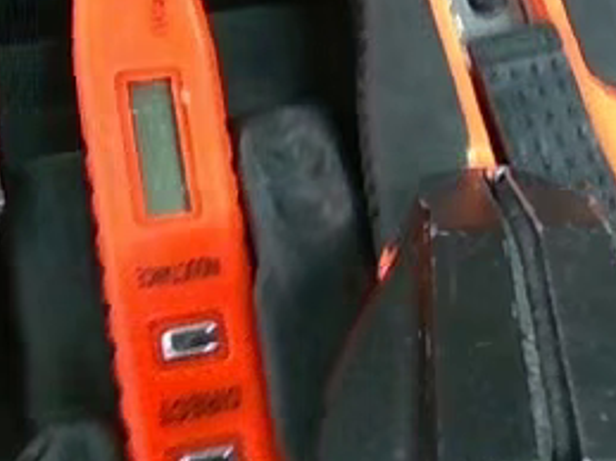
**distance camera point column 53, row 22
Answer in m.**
The estimated depth of point column 53, row 22 from the camera is 0.126 m.

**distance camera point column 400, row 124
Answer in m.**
The estimated depth of point column 400, row 124 from the camera is 0.109 m.

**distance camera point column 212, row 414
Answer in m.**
The estimated depth of point column 212, row 414 from the camera is 0.108 m.

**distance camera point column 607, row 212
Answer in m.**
The estimated depth of point column 607, row 212 from the camera is 0.106 m.

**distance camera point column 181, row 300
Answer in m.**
The estimated depth of point column 181, row 300 from the camera is 0.110 m.

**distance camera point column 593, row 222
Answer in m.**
The estimated depth of point column 593, row 222 from the camera is 0.085 m.

